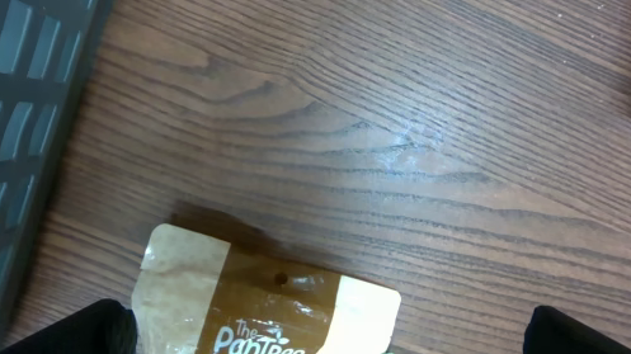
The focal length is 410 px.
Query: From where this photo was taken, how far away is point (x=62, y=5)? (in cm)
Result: Looks like 17.3 centimeters.
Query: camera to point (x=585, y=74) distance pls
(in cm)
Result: 25.4 centimeters from the camera.
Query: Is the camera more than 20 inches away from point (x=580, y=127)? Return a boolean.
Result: False
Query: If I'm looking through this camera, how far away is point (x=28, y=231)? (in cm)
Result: 22.3 centimeters from the camera.
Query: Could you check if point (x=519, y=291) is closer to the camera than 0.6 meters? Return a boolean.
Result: True
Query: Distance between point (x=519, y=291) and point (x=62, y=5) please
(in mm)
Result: Estimated: 296 millimeters.
